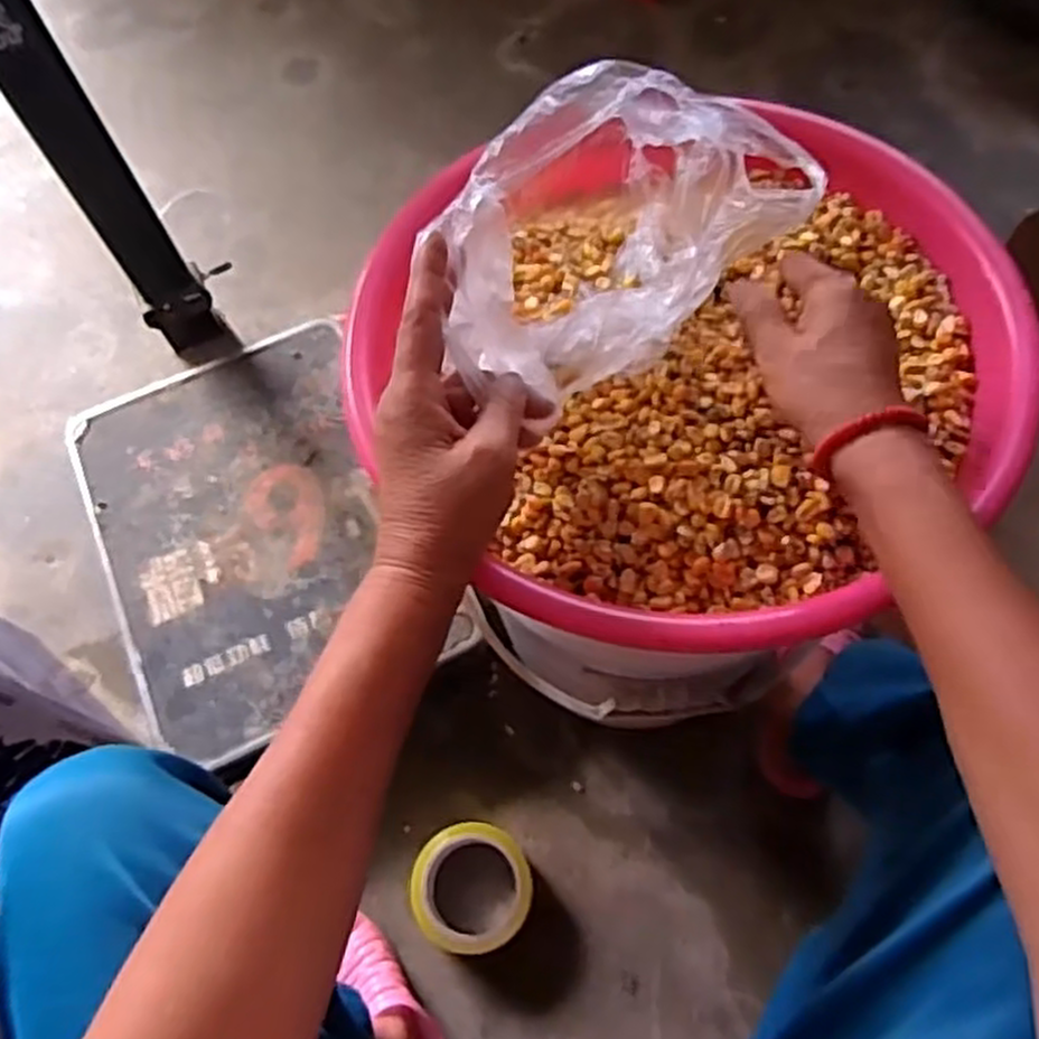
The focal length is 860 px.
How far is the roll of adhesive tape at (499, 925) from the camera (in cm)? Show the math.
Endpoints: (470, 821), (470, 956)
True size ≈ 12.3 cm
Size in the image = 956 − 821 = 135 px
Depth = focal length × true size ÷ size in the image = 860 × 12.3 ÷ 135 = 78.4 cm
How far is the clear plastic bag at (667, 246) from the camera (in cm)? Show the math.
Endpoints: (447, 365), (732, 101)
True size ≈ 19.6 cm
Size in the image = √((732 − 447)² + (365 − 101)²) = 388 px
Depth = focal length × true size ÷ size in the image = 860 × 19.6 ÷ 388 = 43.4 cm
